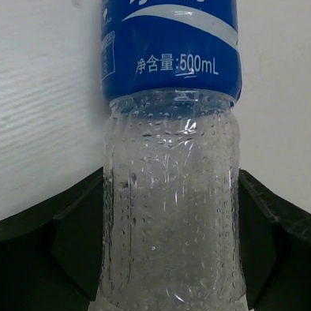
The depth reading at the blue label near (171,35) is 4.3 inches.
